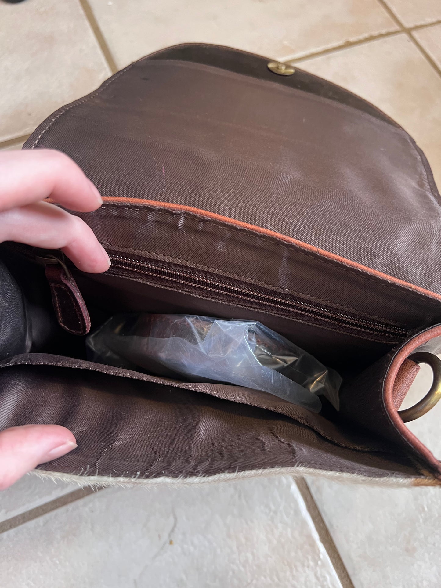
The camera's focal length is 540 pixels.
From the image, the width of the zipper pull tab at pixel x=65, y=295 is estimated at 0.014 metres.
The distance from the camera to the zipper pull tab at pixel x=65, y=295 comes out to 0.257 metres.
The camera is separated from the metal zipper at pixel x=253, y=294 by 0.254 metres.
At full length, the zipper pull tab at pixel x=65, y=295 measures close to 0.042 metres.
